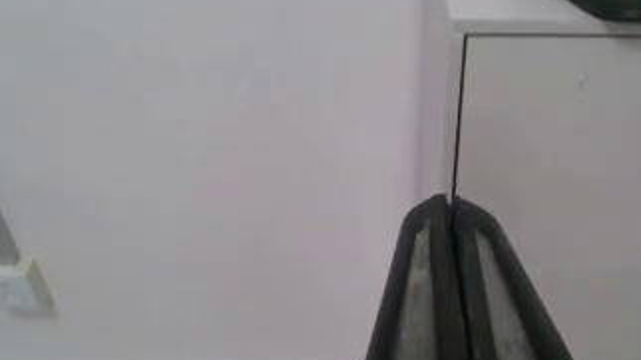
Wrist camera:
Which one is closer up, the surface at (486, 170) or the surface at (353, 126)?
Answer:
surface at (486, 170)
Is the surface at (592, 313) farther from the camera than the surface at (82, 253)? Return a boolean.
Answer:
false
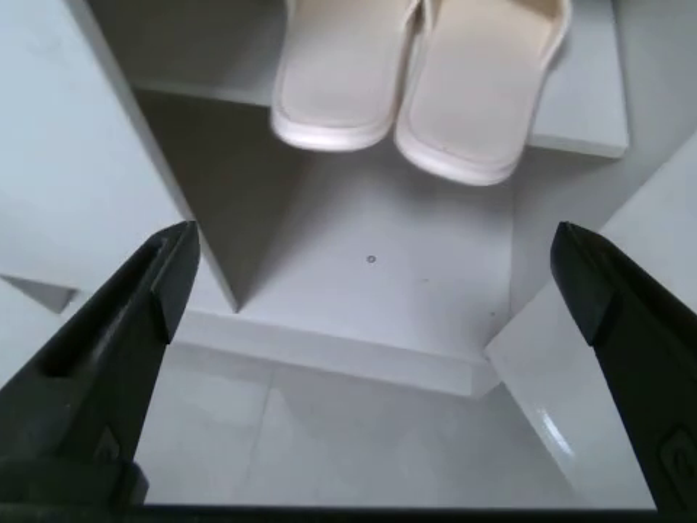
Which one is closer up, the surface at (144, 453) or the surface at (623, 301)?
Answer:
surface at (623, 301)
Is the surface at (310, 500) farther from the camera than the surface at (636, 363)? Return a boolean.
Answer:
true
